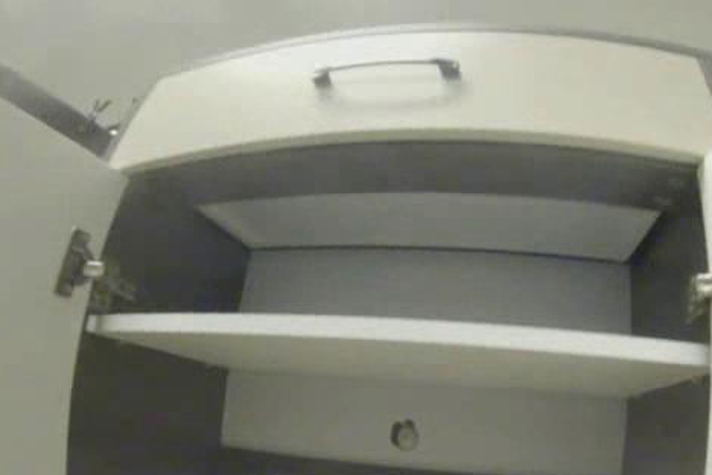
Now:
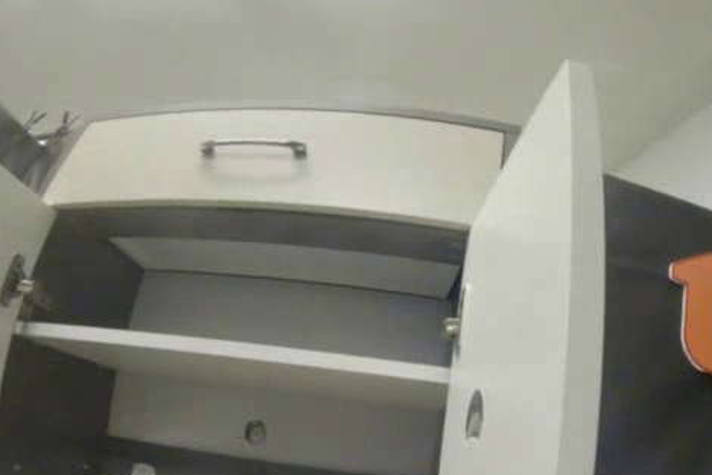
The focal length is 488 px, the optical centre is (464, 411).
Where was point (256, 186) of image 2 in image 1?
[396, 113]
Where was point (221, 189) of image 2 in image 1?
[349, 121]
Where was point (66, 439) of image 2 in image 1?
[167, 455]
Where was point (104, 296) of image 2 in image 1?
[201, 280]
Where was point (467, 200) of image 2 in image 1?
[683, 124]
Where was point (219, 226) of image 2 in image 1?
[349, 173]
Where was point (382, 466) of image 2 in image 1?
[566, 469]
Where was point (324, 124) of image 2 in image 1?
[474, 43]
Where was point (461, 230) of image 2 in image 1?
[687, 162]
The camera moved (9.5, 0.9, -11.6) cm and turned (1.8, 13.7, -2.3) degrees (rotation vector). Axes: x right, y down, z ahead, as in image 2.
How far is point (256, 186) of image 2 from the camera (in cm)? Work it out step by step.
Same point in image 1: (396, 113)
Lens distortion: too large to triangulate
Depth ≈ 39.4 cm
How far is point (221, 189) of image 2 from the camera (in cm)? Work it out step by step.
Same point in image 1: (349, 121)
Lens distortion: too large to triangulate
Depth ≈ 38.7 cm
